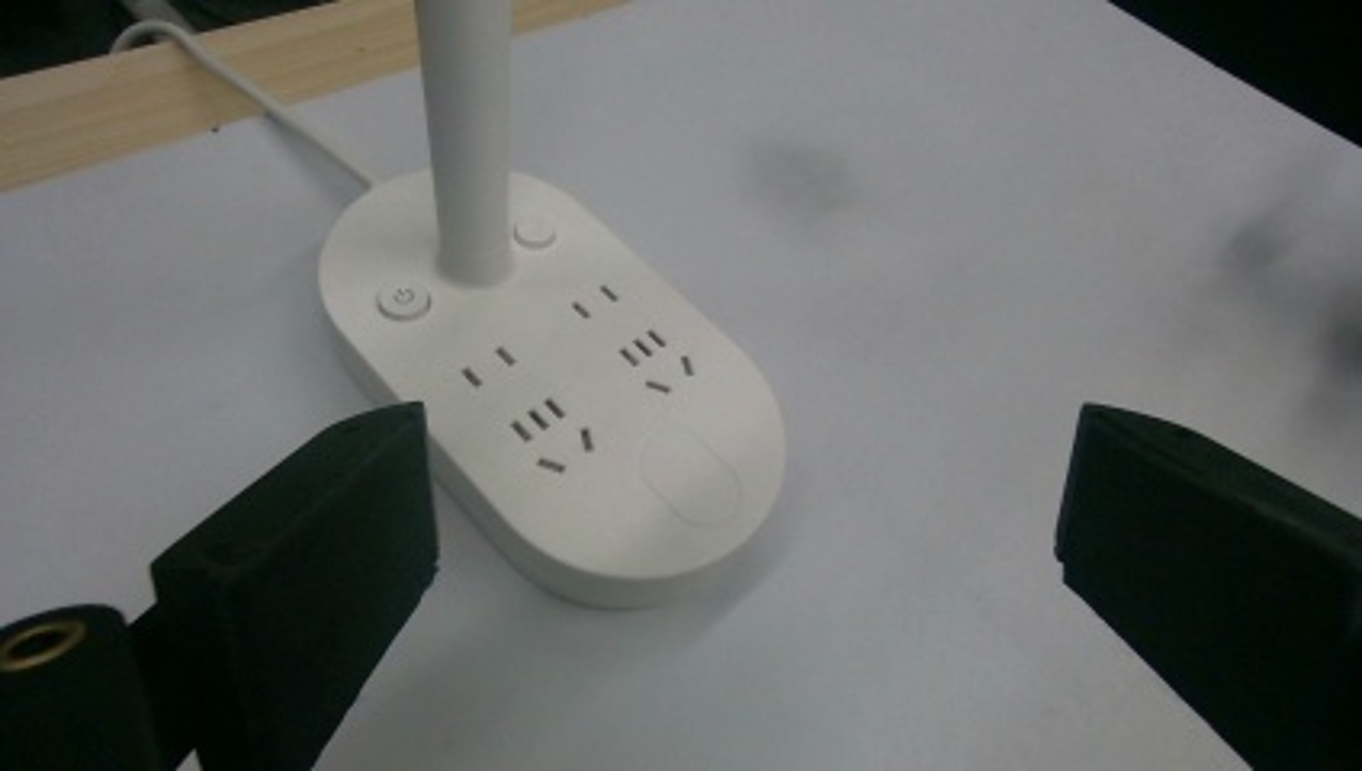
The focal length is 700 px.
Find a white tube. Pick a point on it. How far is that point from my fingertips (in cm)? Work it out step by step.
Where the fingertips would meet: pixel (740, 432), depth ≈ 11.4 cm
White tube: pixel (473, 197), depth ≈ 20.1 cm
Ahead = object depth - fingertip depth = 20.1 - 11.4 = 8.7 cm
Right of the fingertips ≈ -7.0 cm
Down from the fingertips ≈ -6.2 cm
Distance = √(ahead² + right² + down²) = √(8.7² + (-7.0)² + (-6.2)²) = 12.8 cm
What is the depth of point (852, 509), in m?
0.253
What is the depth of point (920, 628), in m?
0.234
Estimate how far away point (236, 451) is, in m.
0.217
